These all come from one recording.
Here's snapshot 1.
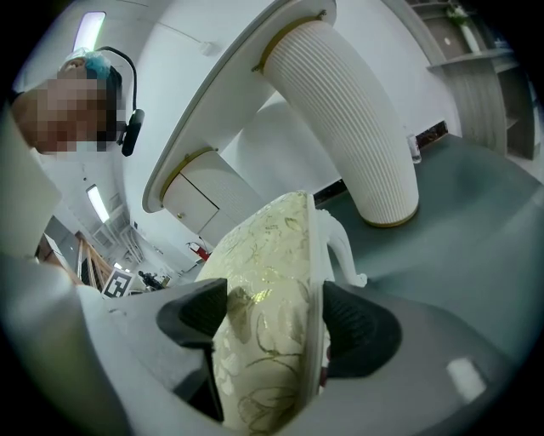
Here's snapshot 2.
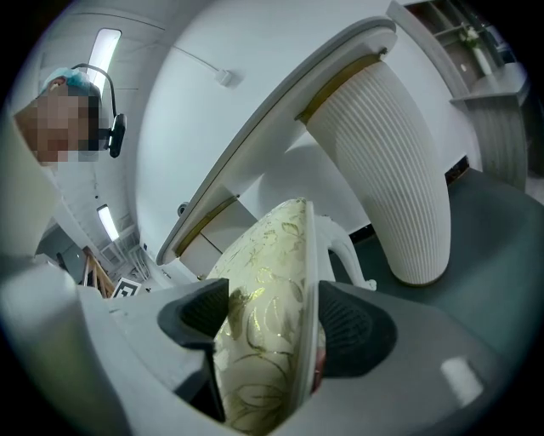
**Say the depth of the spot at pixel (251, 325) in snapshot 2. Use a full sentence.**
The spot at pixel (251, 325) in snapshot 2 lies at roughly 2.9 inches from the camera.

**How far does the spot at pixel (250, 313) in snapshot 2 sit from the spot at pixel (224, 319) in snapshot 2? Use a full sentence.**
As the crow flies, the spot at pixel (224, 319) in snapshot 2 to the spot at pixel (250, 313) in snapshot 2 is 1.0 inches.

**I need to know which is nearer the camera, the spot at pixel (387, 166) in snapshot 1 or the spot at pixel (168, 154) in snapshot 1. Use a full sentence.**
Comparing the spot at pixel (387, 166) in snapshot 1 with the spot at pixel (168, 154) in snapshot 1, the nearer to the camera is the spot at pixel (387, 166) in snapshot 1.

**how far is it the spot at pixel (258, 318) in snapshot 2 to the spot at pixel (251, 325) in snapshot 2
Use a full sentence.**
As the crow flies, the spot at pixel (258, 318) in snapshot 2 to the spot at pixel (251, 325) in snapshot 2 is 0.3 inches.

